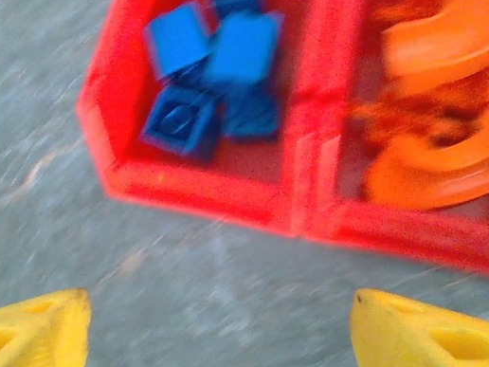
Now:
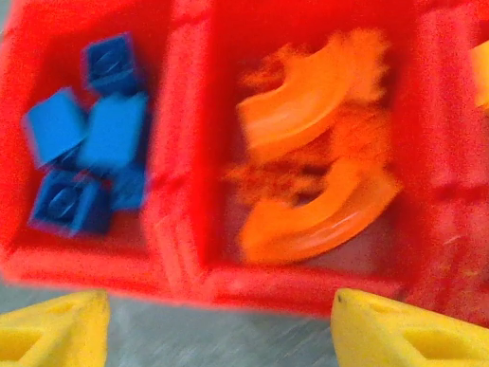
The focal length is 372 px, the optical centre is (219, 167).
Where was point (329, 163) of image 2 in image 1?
[481, 105]
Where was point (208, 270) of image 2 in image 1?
[337, 201]
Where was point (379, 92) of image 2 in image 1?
out of view
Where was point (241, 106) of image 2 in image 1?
[387, 33]
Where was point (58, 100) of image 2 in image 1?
[183, 12]
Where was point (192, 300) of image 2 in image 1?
[310, 232]
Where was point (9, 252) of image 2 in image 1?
[119, 163]
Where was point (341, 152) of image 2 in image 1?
out of view
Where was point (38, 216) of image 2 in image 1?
[151, 130]
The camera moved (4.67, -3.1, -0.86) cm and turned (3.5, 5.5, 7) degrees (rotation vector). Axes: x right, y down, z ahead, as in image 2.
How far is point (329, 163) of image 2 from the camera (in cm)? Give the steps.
Same point in image 1: (481, 105)
Lens distortion: small
Without the rotation = (481, 105) rotated by (-3.5, -5.5, -7) degrees = (421, 104)
Disparity in x = 421 - 329 = 92 px
Pixels from centre = 421 - 219 = 202 px
Depth = (focal length * move right - pixels from centre * move ahead) / disparity = (372 * 4.67 - 202 * (-0.86)) / 92 = (1737.24 - (-173.72)) / 92 = 1910.96 / 92 = 20.8 cm
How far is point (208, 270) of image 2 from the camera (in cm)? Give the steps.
Same point in image 1: (337, 201)
Lens distortion: small
Without the rotation = (337, 201) rotated by (-3.5, -5.5, -7) degrees = (304, 211)
Disparity in x = 304 - 208 = 96 px
Pixels from centre = 304 - 219 = 85 px
Depth = (focal length * move right - pixels from centre * move ahead) / disparity = (372 * 4.67 - 85 * (-0.86)) / 96 = (1737.24 - (-73.1)) / 96 = 1810.34 / 96 = 18.9 cm
